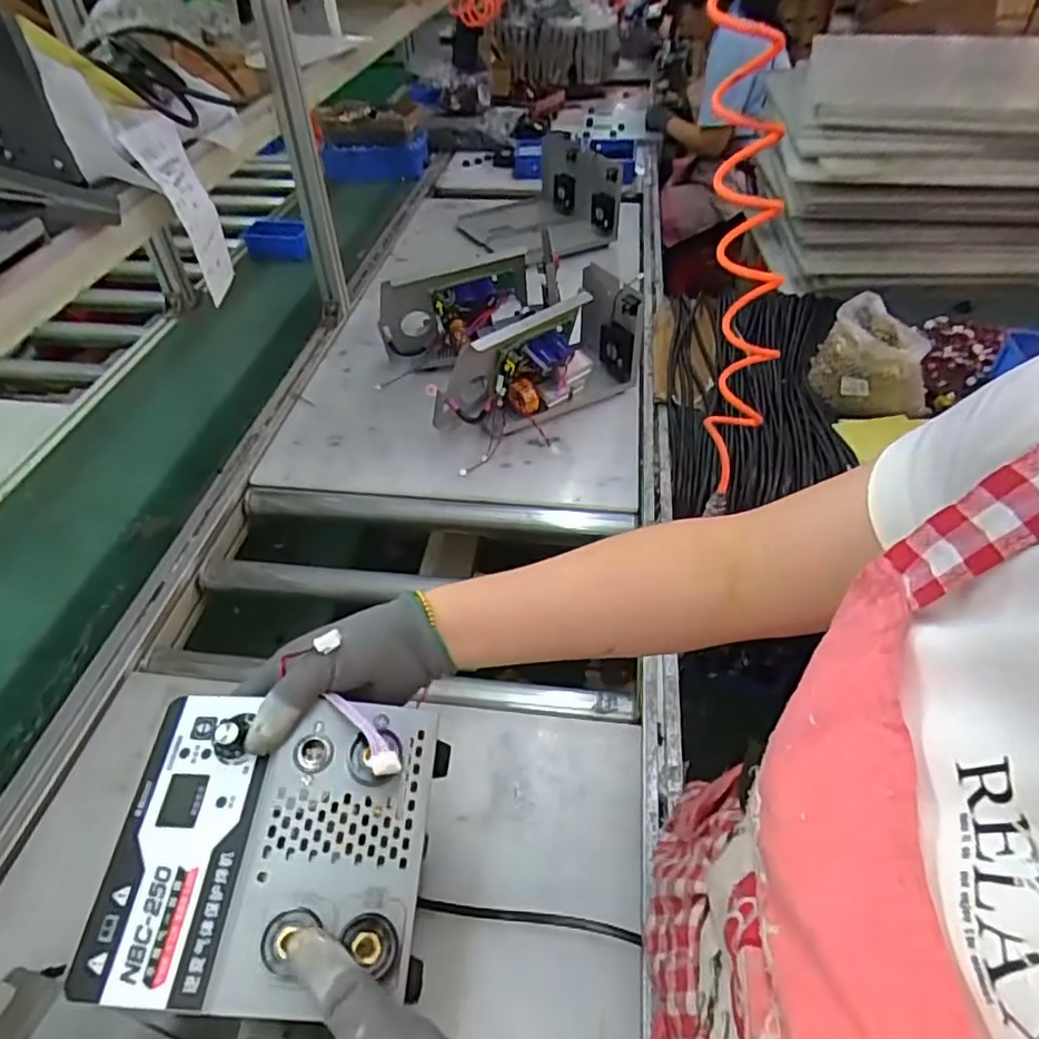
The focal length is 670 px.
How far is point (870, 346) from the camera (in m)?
1.02
